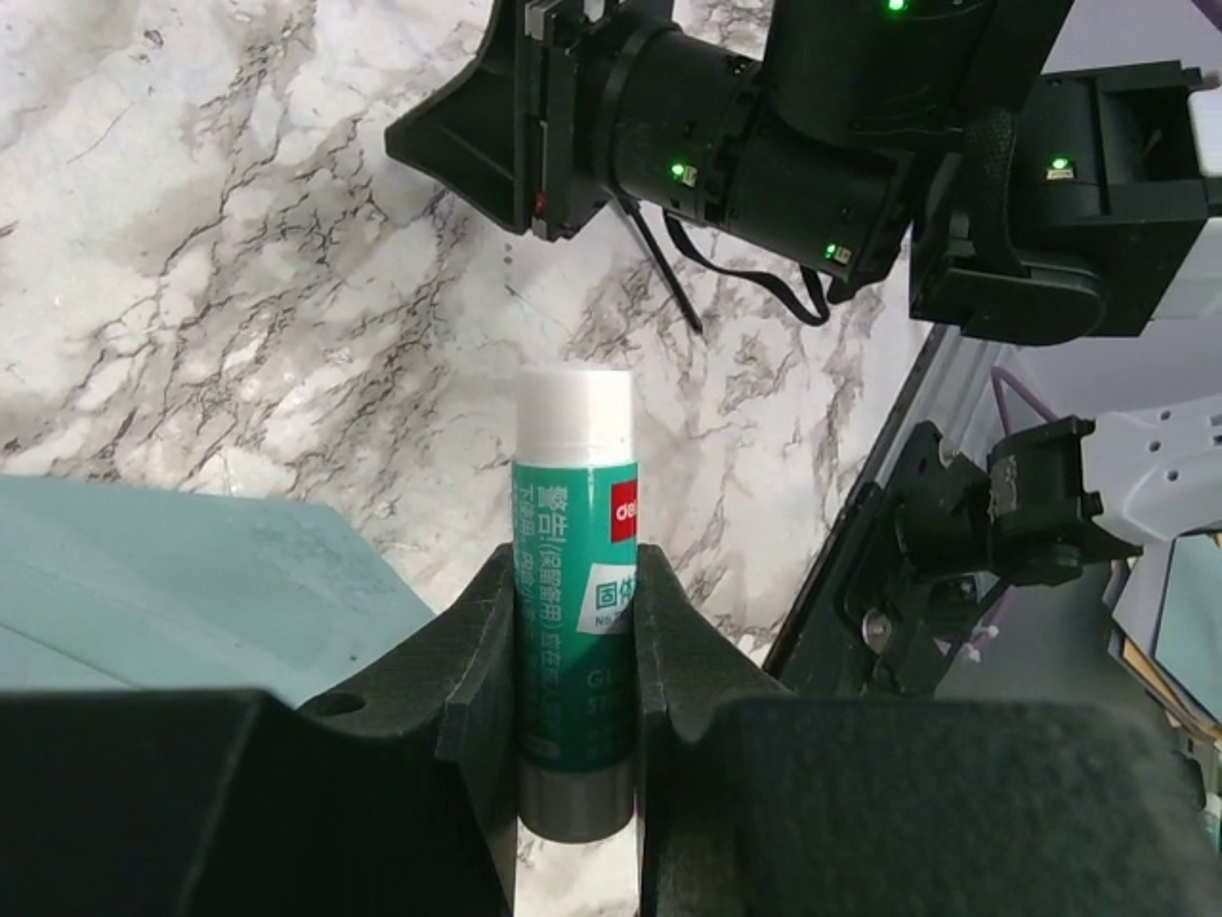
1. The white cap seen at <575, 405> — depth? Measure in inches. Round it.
4
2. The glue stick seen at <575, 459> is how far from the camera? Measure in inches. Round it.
4
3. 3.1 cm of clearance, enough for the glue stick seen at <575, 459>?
yes
